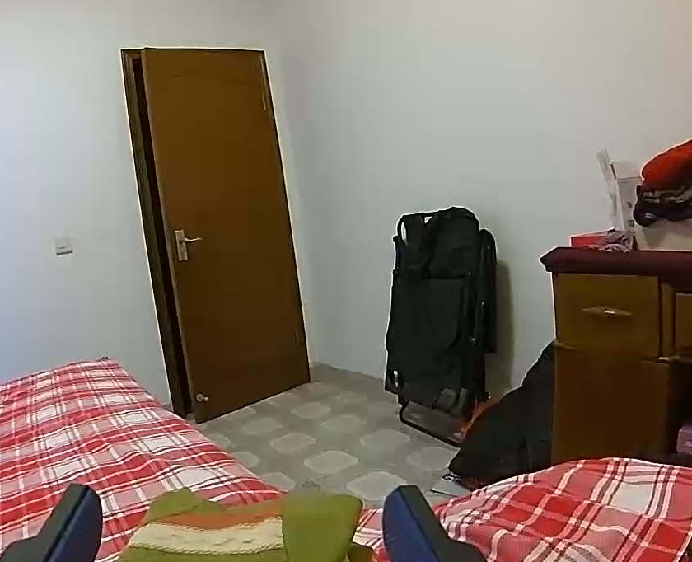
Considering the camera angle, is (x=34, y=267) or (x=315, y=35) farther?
(x=315, y=35)

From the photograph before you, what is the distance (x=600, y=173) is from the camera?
1.546 m

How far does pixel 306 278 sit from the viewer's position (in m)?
3.077

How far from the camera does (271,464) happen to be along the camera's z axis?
1979 millimetres

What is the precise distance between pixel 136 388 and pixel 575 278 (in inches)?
42.34

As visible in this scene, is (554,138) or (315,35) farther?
(315,35)

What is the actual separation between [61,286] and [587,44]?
250.9cm

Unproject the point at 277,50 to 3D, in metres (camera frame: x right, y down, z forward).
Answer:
(-0.360, -1.445, 2.913)

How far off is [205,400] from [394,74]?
1.918m

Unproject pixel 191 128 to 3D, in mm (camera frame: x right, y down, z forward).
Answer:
(-793, -845, 2561)

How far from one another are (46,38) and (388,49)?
1759 millimetres

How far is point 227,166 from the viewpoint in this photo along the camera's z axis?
270.8 centimetres

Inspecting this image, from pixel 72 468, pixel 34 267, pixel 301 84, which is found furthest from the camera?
pixel 301 84

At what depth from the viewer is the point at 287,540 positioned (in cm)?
39.2

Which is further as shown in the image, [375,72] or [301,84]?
[301,84]

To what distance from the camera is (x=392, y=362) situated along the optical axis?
225.3 centimetres

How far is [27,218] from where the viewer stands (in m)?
2.113

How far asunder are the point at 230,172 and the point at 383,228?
908 millimetres

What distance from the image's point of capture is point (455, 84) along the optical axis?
1.979 m

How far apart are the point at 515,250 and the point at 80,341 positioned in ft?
6.732

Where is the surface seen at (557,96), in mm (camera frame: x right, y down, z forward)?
(775, -668, 1623)

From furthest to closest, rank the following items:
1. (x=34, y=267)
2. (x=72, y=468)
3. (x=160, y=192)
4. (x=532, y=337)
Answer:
(x=160, y=192), (x=34, y=267), (x=532, y=337), (x=72, y=468)

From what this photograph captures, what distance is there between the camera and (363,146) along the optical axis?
2504 millimetres
